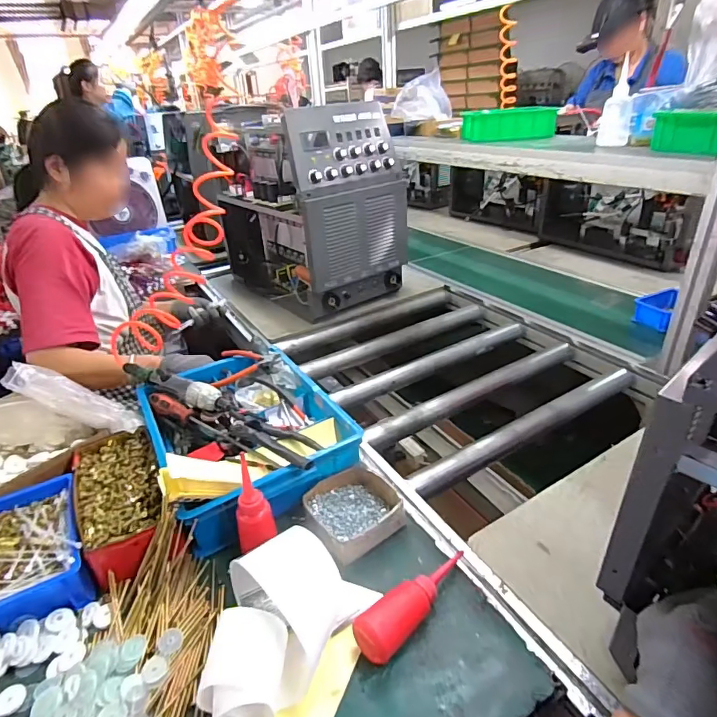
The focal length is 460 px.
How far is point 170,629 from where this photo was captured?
0.515 meters

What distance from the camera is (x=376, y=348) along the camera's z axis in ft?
3.824

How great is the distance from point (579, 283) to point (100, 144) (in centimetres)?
133.6

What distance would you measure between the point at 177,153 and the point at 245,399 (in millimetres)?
1885

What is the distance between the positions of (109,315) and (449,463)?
2.700 ft

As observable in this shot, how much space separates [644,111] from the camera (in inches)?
39.56

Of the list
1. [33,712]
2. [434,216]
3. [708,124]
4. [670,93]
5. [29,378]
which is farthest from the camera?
[434,216]

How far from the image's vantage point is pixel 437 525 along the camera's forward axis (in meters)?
0.663

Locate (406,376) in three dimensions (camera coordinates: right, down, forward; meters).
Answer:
(0.112, 0.043, 1.077)

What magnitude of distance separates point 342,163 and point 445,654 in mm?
1028

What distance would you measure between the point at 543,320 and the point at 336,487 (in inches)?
32.63

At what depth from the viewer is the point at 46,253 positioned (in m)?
0.945

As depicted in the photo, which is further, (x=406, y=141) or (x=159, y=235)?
(x=159, y=235)

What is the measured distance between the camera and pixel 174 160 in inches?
88.83

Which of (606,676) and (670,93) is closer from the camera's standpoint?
(606,676)

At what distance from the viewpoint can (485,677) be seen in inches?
18.38

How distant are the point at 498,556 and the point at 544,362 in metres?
0.626

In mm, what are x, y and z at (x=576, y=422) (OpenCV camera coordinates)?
(879, 259, 1858)

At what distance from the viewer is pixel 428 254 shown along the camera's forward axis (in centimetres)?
180.3

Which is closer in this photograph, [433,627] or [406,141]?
[433,627]

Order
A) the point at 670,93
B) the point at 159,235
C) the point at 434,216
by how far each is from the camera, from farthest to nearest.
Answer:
the point at 434,216, the point at 159,235, the point at 670,93

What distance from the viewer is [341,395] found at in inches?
40.04

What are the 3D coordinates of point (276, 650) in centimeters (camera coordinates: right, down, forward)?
(-8.4, 30.0, 47.3)
